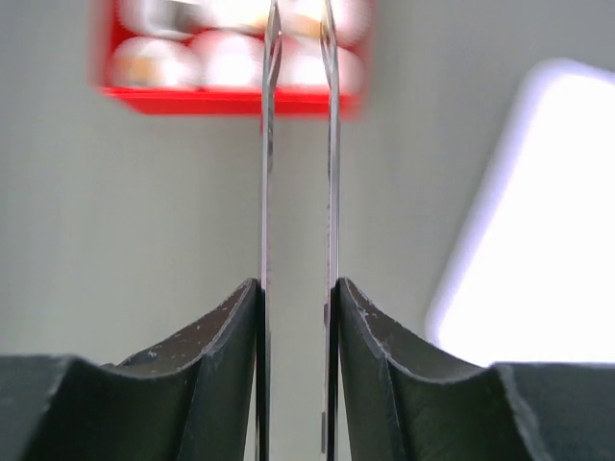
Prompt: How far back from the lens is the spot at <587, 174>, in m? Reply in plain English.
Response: The camera sees the spot at <587, 174> at a depth of 0.354 meters.

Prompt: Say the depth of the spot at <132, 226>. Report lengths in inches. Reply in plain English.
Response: Seen from the camera, the spot at <132, 226> lies at a depth of 16.3 inches.

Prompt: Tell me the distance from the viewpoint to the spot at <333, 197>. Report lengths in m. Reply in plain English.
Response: The spot at <333, 197> sits 0.383 meters from the camera.

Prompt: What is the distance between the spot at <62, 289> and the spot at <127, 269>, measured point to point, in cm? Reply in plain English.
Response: The distance from the spot at <62, 289> to the spot at <127, 269> is 8.2 centimeters.

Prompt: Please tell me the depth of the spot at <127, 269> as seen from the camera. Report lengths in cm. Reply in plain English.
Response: The depth of the spot at <127, 269> is 41.2 centimeters.

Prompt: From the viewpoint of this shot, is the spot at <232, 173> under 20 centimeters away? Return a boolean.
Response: false

